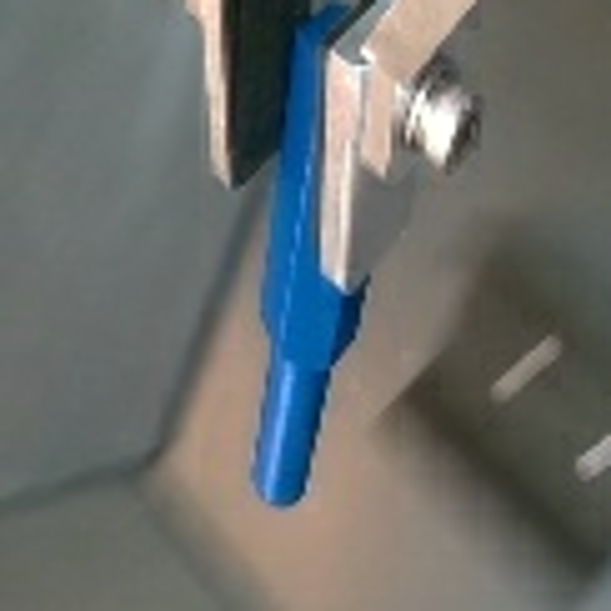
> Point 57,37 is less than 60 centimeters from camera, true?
yes
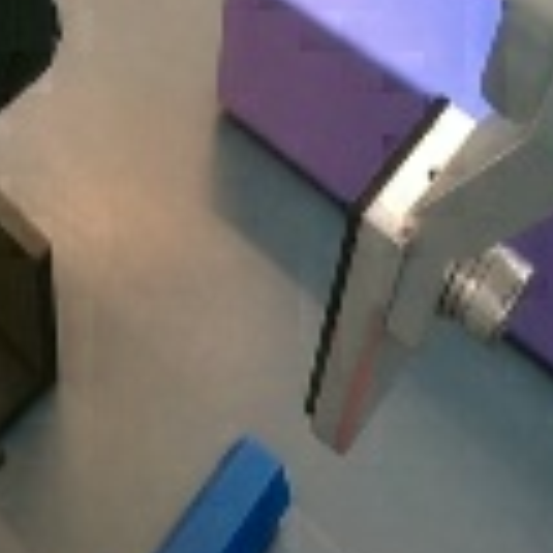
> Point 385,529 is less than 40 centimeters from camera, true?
yes
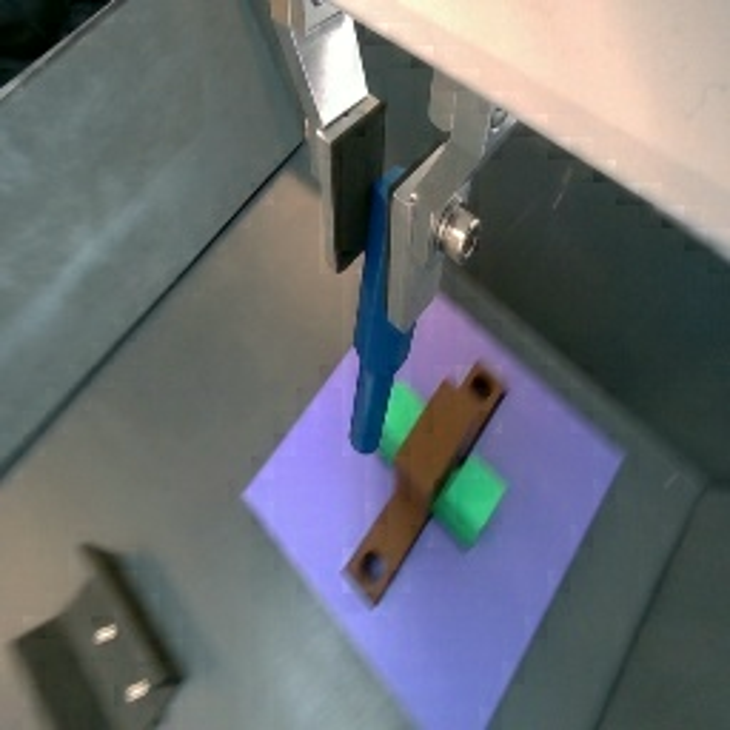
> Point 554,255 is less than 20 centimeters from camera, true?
no
